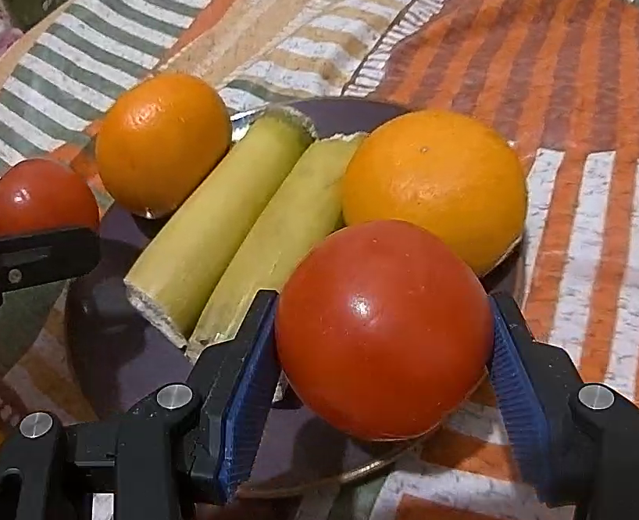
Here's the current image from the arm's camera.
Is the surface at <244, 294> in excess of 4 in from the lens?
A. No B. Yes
B.
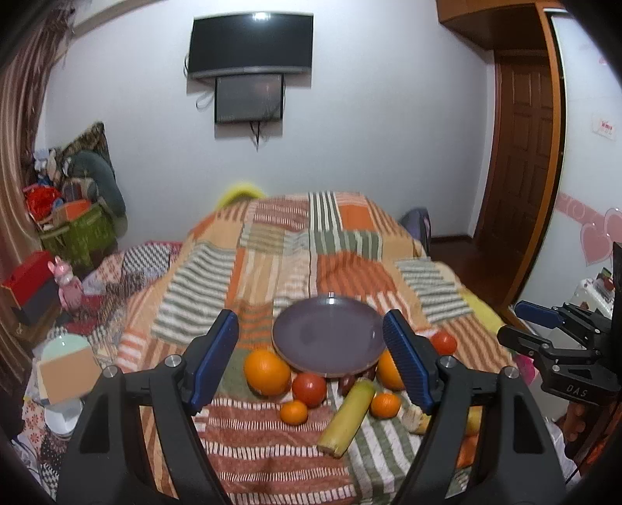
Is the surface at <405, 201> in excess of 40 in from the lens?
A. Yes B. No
A.
